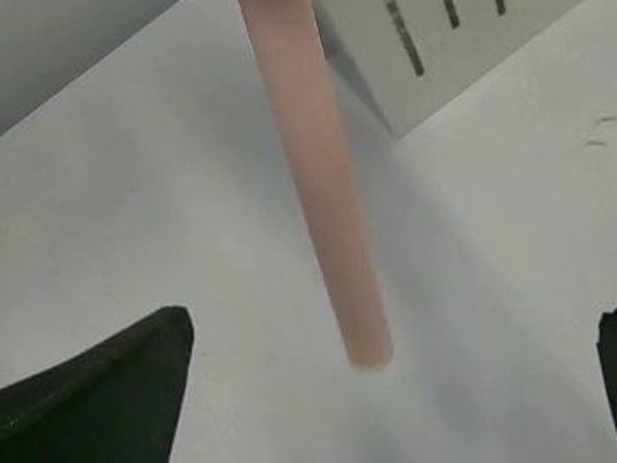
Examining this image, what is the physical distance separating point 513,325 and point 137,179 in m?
0.297

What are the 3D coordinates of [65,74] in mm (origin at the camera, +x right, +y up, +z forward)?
(-236, 155, 714)

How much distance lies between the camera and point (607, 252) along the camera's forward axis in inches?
13.51

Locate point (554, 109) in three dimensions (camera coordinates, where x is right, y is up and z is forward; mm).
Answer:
(148, 74, 397)

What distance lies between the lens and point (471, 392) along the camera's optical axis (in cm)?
34.2

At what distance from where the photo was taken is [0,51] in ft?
2.207

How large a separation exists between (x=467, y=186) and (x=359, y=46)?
103mm

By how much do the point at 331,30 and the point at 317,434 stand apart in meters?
0.214

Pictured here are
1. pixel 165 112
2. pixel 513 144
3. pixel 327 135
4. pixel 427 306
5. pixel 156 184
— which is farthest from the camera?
pixel 165 112

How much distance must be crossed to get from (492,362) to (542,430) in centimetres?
4.3

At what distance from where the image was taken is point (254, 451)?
0.378 m

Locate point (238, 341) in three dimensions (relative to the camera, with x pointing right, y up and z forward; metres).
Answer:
(-0.040, -0.065, 0.416)

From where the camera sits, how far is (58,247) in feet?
1.701

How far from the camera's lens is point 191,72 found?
55.1 centimetres

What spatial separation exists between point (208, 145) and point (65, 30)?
0.891 ft

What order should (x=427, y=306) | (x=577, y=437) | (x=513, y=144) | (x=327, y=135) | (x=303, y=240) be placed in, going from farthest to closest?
(x=303, y=240) → (x=513, y=144) → (x=427, y=306) → (x=577, y=437) → (x=327, y=135)

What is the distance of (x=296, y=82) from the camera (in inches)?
5.18

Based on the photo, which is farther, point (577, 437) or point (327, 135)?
point (577, 437)

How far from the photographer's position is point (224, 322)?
0.426m

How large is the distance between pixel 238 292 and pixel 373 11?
0.186 metres

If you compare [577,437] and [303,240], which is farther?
[303,240]

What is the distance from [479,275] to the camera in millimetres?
369

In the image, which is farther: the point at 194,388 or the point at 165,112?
the point at 165,112
